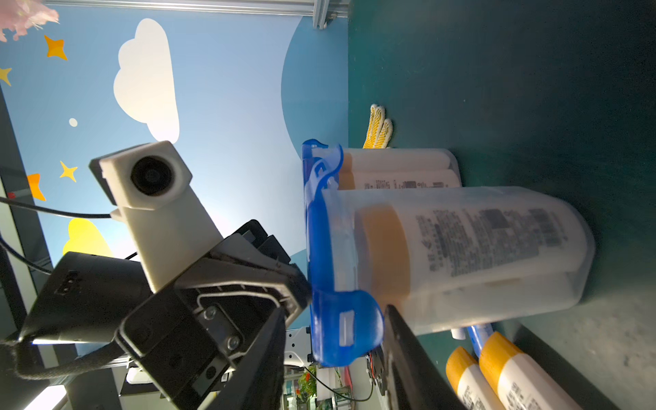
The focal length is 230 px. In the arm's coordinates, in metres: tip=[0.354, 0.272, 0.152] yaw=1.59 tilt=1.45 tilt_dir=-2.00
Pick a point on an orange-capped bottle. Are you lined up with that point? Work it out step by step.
Orange-capped bottle: pixel (479, 244)
Going straight down, the gripper lands at: (609, 303)
Error right in the picture: about -0.008 m
Error up in the picture: about 0.027 m
Picture right, in the arm's axes = (cos(yaw), sin(yaw)) = (cos(1.59), sin(1.59)) = (-0.019, 1.000)
Picture up, in the arm's axes = (-sin(yaw), cos(yaw)) = (-1.000, -0.019)
Move = error right * picture right + error up * picture up = -0.008 * (-0.019, 1.000) + 0.027 * (-1.000, -0.019) = (-0.027, -0.009) m
Target = tip + move = (0.354, 0.272) + (-0.027, -0.009) = (0.327, 0.263) m
Length of the move = sqrt((-0.027)^2 + (-0.009)^2) = 0.028 m
Lined up (within 0.02 m)? 0.028 >= 0.02, so no
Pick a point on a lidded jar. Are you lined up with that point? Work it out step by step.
Lidded jar: pixel (574, 284)
Going straight down, the gripper lands at: (609, 303)
Error right in the picture: about -0.008 m
Error up in the picture: about 0.006 m
Picture right, in the arm's axes = (cos(yaw), sin(yaw)) = (cos(1.59), sin(1.59)) = (-0.019, 1.000)
Picture up, in the arm's axes = (-sin(yaw), cos(yaw)) = (-1.000, -0.019)
Move = error right * picture right + error up * picture up = -0.008 * (-0.019, 1.000) + 0.006 * (-1.000, -0.019) = (-0.006, -0.008) m
Target = tip + move = (0.354, 0.272) + (-0.006, -0.008) = (0.348, 0.264) m
Length of the move = sqrt((-0.006)^2 + (-0.008)^2) = 0.010 m
Lined up (within 0.02 m)? 0.010 < 0.02, so yes
